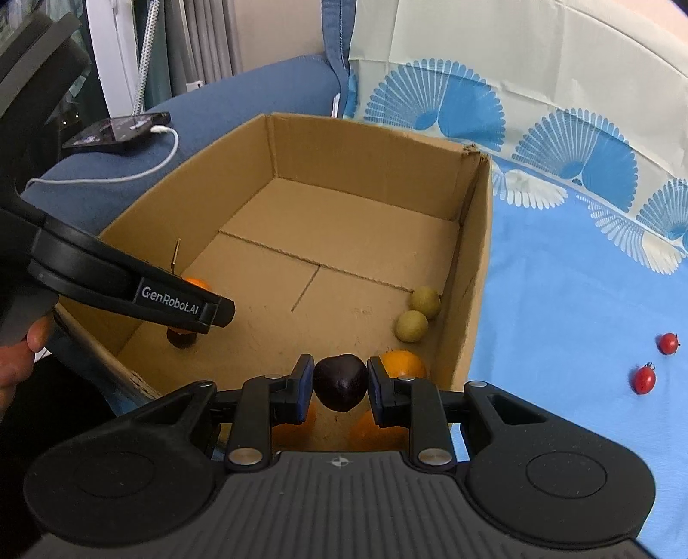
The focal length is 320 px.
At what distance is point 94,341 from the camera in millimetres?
149

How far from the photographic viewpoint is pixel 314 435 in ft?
0.727

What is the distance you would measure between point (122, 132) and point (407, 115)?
495mm

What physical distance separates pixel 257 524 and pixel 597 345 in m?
0.395

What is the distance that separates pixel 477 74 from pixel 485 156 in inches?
12.07

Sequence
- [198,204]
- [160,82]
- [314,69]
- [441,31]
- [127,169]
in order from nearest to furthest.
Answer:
[127,169], [198,204], [441,31], [314,69], [160,82]

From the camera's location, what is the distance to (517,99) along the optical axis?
44.1cm

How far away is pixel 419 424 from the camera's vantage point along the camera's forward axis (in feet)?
0.232

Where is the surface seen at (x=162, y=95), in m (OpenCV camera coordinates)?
(-0.473, -0.509, 0.642)

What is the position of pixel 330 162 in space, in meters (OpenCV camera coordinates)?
(-0.014, -0.161, 0.390)

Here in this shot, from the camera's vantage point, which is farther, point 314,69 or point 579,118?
point 314,69

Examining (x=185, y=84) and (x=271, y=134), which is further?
(x=185, y=84)

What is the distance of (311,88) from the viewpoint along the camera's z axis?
0.487 metres

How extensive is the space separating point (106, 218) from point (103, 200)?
19 millimetres

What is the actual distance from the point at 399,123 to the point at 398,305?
17.21 inches

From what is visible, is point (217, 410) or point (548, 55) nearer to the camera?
point (217, 410)

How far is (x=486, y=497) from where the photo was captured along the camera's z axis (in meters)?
0.043

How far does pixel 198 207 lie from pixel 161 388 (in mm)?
191

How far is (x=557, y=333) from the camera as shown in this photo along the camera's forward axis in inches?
11.76

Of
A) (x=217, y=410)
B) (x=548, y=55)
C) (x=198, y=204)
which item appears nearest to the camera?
(x=217, y=410)

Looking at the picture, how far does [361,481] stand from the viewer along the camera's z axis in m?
0.051

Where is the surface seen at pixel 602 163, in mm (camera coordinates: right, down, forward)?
(488, -233, 419)

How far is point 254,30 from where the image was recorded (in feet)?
2.399
